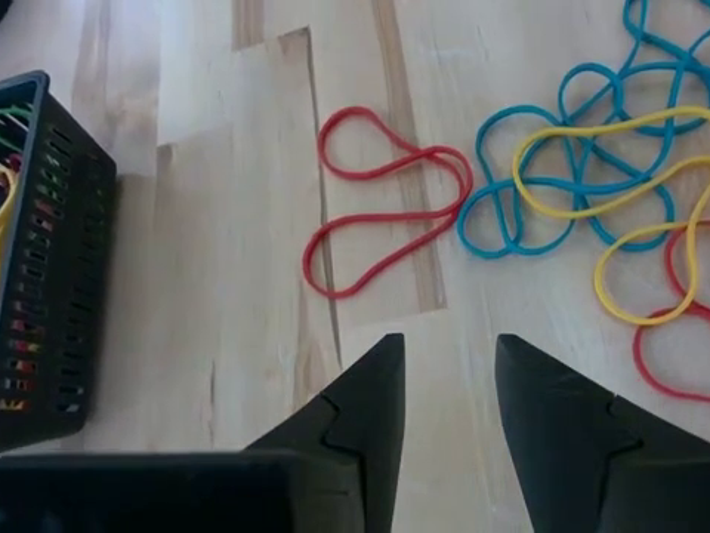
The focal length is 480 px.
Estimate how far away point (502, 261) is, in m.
0.177
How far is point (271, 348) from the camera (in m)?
0.190
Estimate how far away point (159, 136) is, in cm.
24.0
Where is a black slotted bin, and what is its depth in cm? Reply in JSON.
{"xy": [53, 265], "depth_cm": 19.0}
